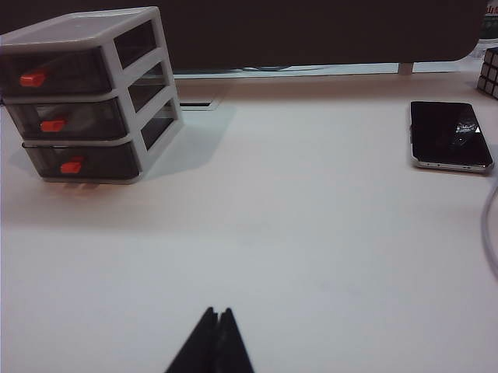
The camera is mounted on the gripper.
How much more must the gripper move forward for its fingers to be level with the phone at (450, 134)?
approximately 0.327 metres

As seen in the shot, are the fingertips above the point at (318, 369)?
yes

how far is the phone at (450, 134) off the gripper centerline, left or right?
right 0.232 metres

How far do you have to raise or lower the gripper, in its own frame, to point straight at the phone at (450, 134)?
down 0.085 metres

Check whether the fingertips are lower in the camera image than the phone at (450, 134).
yes

